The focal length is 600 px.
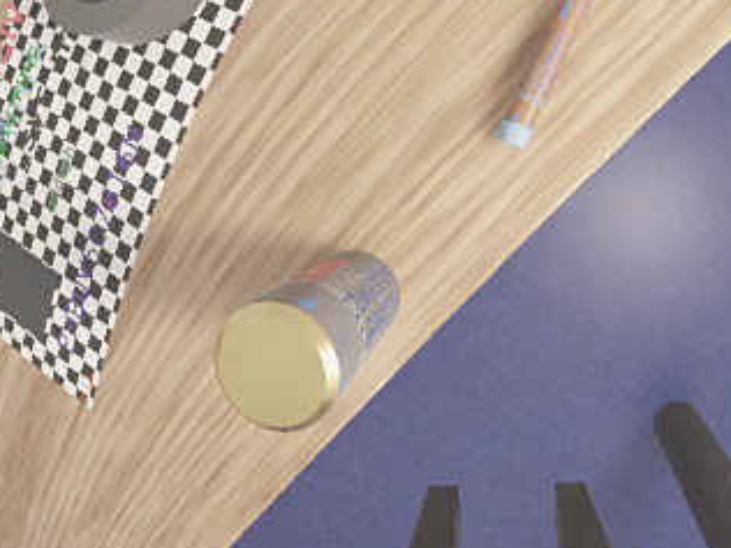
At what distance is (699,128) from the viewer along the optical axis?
0.85 meters

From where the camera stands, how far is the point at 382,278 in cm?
31.8

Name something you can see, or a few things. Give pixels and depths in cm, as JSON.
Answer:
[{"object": "marker", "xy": [549, 54], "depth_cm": 28.7}, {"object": "can", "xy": [306, 341], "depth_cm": 21.9}]

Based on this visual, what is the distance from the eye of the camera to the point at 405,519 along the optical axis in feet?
3.63

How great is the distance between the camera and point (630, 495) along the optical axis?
988mm

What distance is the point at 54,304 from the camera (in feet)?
1.35

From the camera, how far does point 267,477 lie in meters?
0.39

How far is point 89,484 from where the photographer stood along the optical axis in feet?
1.45

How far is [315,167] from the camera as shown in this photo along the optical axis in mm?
345
